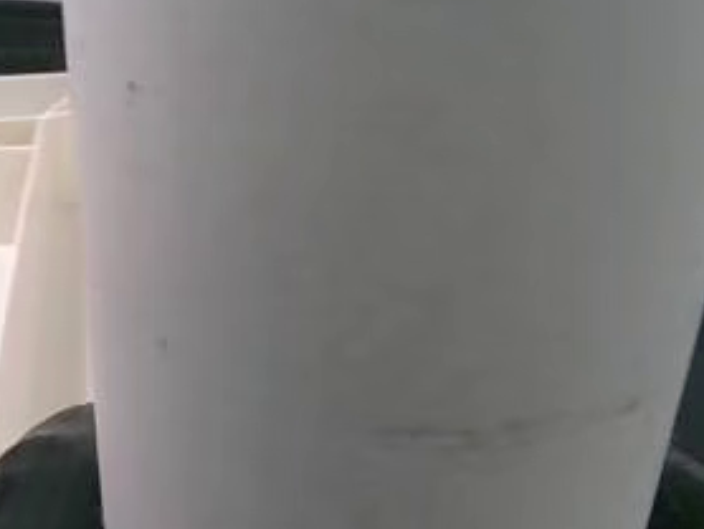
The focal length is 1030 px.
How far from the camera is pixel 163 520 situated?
5.8 centimetres

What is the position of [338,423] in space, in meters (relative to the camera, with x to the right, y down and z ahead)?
(-0.001, 0.008, 0.053)

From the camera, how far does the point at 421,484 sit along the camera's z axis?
5.4cm

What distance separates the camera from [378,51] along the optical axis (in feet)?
0.164

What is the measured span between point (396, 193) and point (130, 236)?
0.015 metres

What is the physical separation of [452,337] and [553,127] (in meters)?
0.011

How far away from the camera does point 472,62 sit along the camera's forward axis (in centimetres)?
5.0

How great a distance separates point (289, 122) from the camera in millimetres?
51

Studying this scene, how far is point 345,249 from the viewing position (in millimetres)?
52

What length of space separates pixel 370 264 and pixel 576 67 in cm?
1.4

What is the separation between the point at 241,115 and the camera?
2.03 inches

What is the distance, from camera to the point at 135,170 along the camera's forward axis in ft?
0.181

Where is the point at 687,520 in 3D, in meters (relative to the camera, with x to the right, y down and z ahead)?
(0.022, 0.017, 0.070)

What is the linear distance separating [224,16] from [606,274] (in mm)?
23

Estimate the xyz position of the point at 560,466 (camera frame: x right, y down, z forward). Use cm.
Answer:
(1.1, 1.1, 5.6)

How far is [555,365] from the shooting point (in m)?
0.054

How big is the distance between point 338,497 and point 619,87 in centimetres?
2.5
